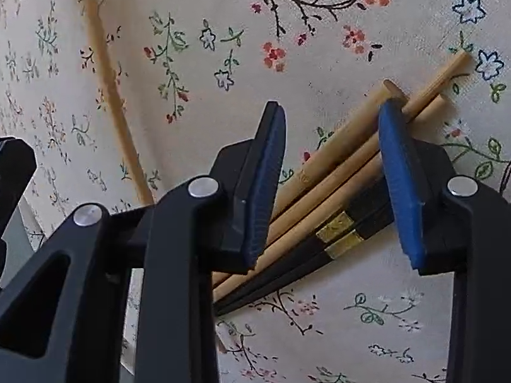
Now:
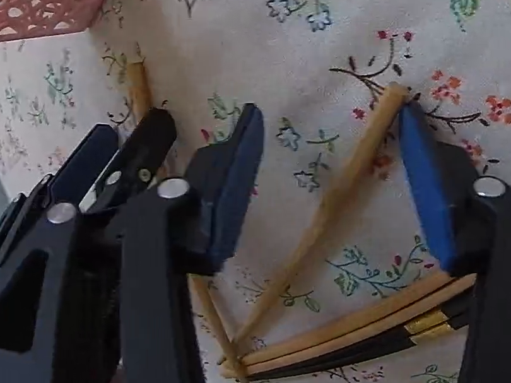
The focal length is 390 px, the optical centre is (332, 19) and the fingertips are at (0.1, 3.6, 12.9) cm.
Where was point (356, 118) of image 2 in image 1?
[255, 13]
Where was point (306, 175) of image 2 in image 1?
[223, 73]
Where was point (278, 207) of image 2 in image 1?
[204, 111]
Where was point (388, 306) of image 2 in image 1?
[299, 206]
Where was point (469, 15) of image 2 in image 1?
out of view
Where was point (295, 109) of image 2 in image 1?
[210, 11]
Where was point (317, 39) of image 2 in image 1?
out of view
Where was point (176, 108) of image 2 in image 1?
[126, 32]
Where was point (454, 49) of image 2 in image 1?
out of view
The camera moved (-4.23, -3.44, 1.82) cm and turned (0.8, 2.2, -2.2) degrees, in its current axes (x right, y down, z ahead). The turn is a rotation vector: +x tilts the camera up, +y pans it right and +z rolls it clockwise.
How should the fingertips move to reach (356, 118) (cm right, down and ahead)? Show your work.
In image 1: (255, 13)
Lens distortion: small
Without the rotation = (255, 13) rotated by (-0.8, -2.2, 2.2) degrees = (240, 15)
Shift in x = 240 - 356 = -116 px
Pixels from centre = 240 - 332 = -92 px
Depth = (focal length · move right - pixels from centre · move ahead) / shift = (390 · (-4.23) - (-92) · 1.82) / (-116) = (-1649.7 - (-167.44)) / (-116) = -1482.26 / (-116) = 12.8 cm
Right of the camera = (x - centre x) · depth / focal length = (356 - 332) · 12.8 / 390 = 0.8 cm
Down from the camera = (y - centre y) · depth / focal length = (118 - 19) · 12.8 / 390 = 3.2 cm
Offset = (right, down, depth) - fingertips = (0.8, 3.2, 12.8) - (0.1, 3.6, 12.9) = (0.7, -0.4, -0.1) cm
If I closed now, would that point be between the fingertips? yes
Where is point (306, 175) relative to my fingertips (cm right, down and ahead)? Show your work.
In image 1: (223, 73)
Lens distortion: small
Without the rotation = (223, 73) rotated by (-0.8, -2.2, 2.2) degrees = (204, 75)
Shift in x = 204 - 306 = -102 px
Pixels from centre = 204 - 332 = -128 px
Depth = (focal length · move right - pixels from centre · move ahead) / shift = (390 · (-4.23) - (-128) · 1.82) / (-102) = (-1649.7 - (-232.96)) / (-102) = -1416.74 / (-102) = 13.9 cm
Right of the camera ≈ -1.0 cm
Down from the camera ≈ 5.9 cm
Offset = (right, down, depth) - fingertips = (-1.0, 5.9, 13.9) - (0.1, 3.6, 12.9) = (-1.1, 2.3, 1.0) cm
If I closed now, would that point be between the fingertips? no
